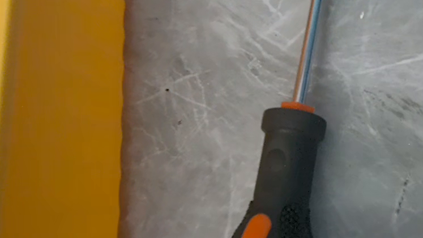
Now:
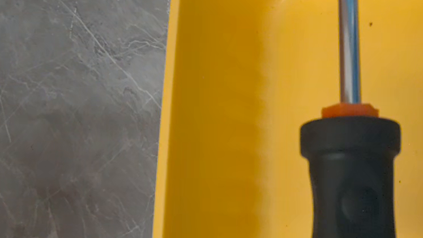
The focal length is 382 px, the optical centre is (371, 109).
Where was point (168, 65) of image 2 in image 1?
out of view
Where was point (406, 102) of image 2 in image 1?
hidden
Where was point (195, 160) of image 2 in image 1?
out of view
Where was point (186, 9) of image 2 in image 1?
out of view
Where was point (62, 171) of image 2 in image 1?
out of view
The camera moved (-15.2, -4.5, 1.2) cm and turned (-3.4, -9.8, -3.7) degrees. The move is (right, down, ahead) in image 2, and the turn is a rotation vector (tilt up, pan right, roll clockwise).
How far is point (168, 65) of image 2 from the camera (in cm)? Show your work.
Same point in image 1: out of view, so can't triangulate
Depth by eye ≈ 17.1 cm
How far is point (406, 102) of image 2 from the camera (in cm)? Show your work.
Same point in image 1: hidden, so can't triangulate
Depth by eye ≈ 20.2 cm
